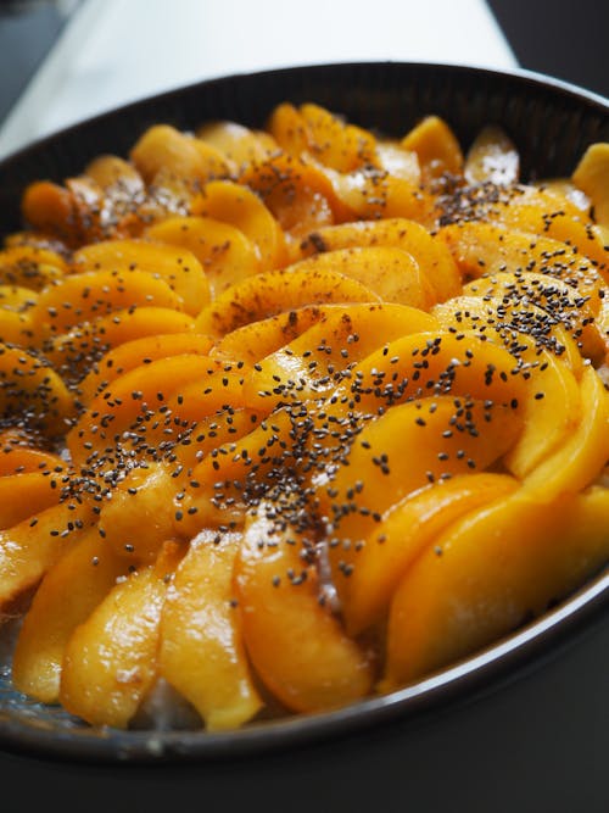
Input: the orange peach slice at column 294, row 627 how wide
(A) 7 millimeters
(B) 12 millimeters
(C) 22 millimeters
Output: (C)
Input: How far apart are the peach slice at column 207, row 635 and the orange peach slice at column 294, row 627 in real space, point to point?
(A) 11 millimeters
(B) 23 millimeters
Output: (B)
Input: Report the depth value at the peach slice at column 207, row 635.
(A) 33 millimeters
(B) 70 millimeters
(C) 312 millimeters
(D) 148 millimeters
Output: (C)
